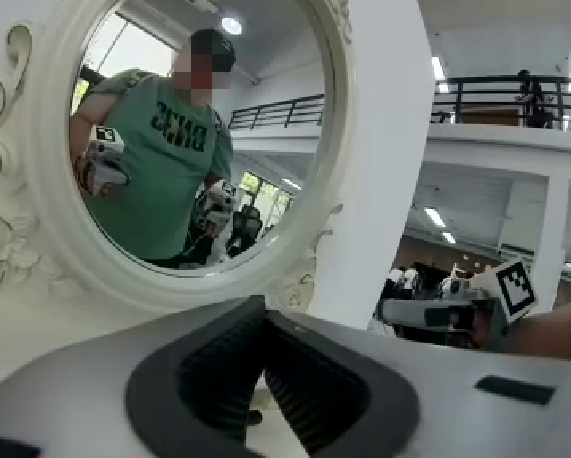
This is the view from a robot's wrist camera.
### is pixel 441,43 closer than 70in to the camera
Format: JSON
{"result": false}

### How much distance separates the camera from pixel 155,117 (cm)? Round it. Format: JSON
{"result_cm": 27}

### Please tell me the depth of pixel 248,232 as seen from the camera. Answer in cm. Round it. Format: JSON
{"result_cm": 43}

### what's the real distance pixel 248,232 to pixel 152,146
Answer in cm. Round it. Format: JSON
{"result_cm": 22}

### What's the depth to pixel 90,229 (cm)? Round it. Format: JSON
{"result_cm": 23}

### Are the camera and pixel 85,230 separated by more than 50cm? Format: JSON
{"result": false}

